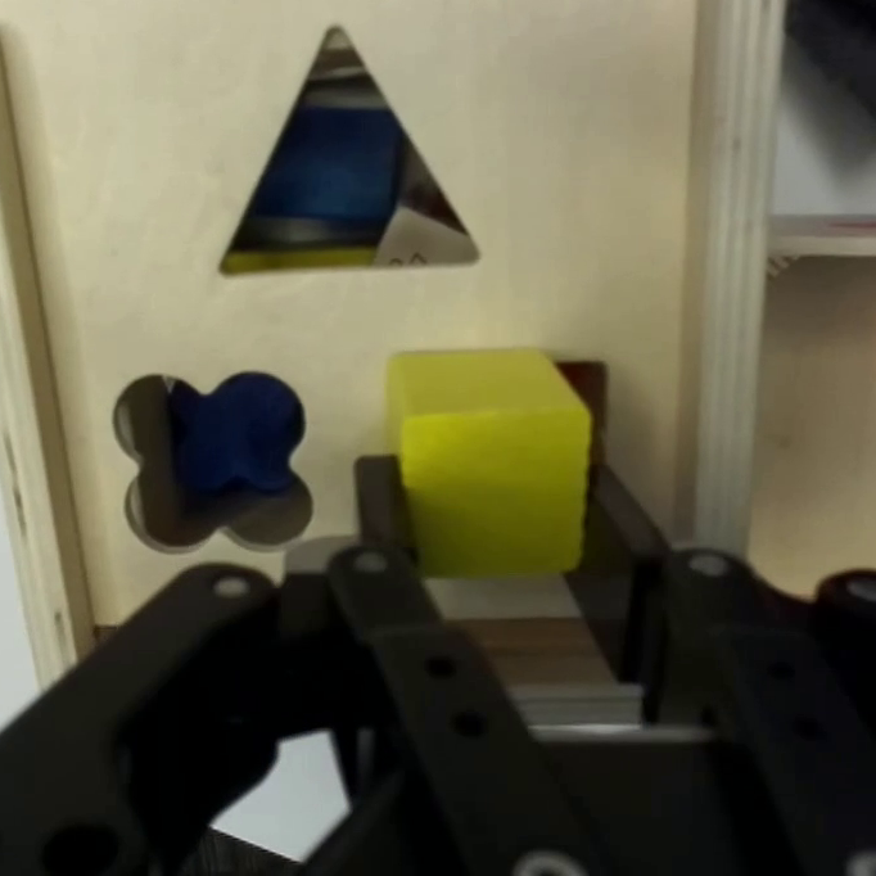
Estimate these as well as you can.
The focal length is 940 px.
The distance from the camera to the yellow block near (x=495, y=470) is 16cm.
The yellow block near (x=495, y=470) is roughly 3cm across.
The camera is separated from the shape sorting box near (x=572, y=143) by 16cm.
